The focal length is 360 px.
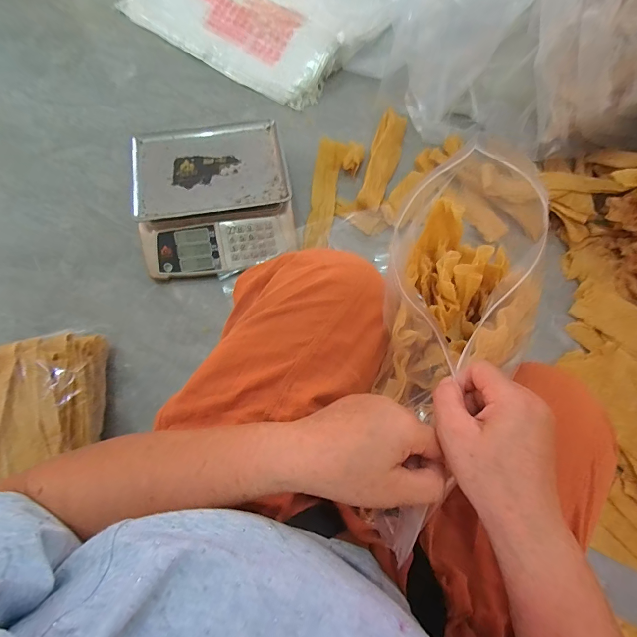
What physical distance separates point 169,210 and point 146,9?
813 millimetres

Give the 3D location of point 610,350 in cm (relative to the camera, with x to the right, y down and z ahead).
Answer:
(63.7, 7.0, 78.4)

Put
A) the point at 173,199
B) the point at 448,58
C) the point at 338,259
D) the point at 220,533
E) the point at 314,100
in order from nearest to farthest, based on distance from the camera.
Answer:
the point at 220,533 < the point at 338,259 < the point at 173,199 < the point at 448,58 < the point at 314,100

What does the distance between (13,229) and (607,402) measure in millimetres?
1412

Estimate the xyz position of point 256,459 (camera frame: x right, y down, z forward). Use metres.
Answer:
(-0.040, 0.091, 0.233)

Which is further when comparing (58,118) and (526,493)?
(58,118)

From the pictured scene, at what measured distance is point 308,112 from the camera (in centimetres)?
103.0

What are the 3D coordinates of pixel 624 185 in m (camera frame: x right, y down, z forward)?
(0.662, -0.289, 0.777)

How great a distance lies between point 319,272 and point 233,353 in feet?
0.430

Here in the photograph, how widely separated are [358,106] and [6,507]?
3.778 feet

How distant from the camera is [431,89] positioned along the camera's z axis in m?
1.010

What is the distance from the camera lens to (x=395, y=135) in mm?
945

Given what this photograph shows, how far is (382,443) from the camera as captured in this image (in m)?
0.232

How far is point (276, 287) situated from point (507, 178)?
2.470 feet

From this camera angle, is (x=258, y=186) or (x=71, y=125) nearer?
(x=258, y=186)

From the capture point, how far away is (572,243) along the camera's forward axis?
0.881 metres

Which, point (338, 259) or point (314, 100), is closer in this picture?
point (338, 259)

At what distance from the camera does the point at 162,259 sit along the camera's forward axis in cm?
79.1

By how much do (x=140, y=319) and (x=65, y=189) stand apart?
1.354 ft

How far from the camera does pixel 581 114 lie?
831 mm

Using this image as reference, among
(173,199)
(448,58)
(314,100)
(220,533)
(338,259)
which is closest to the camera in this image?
(220,533)

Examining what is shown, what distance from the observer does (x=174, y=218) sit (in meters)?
0.771

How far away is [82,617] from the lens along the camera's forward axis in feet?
0.513
